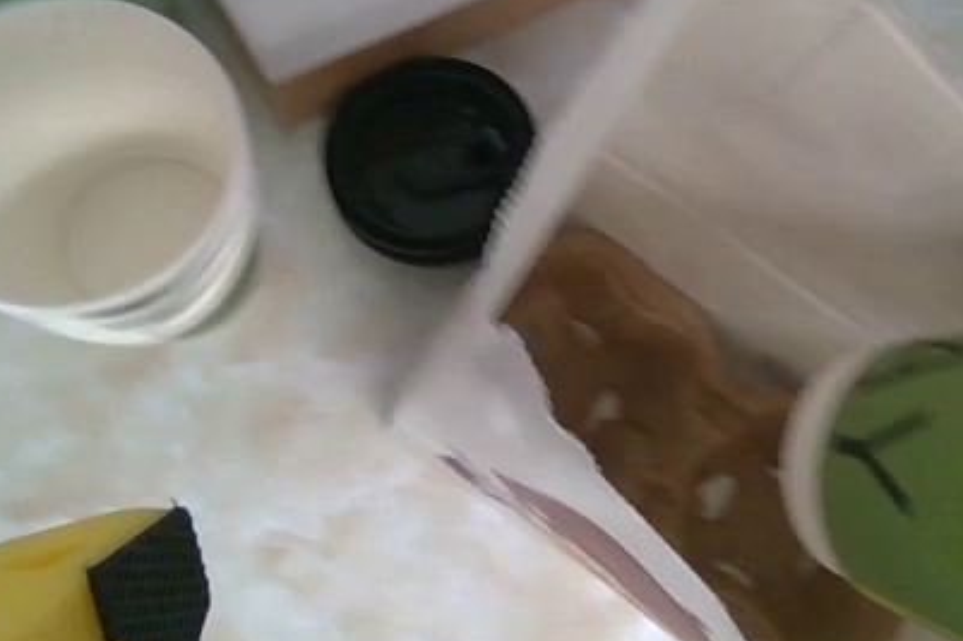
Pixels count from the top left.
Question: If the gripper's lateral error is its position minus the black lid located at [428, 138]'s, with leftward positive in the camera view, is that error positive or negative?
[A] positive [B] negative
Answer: [B]

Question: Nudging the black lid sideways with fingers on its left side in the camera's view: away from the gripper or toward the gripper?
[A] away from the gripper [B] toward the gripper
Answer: [B]

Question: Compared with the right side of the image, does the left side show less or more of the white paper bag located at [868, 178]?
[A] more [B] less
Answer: [B]

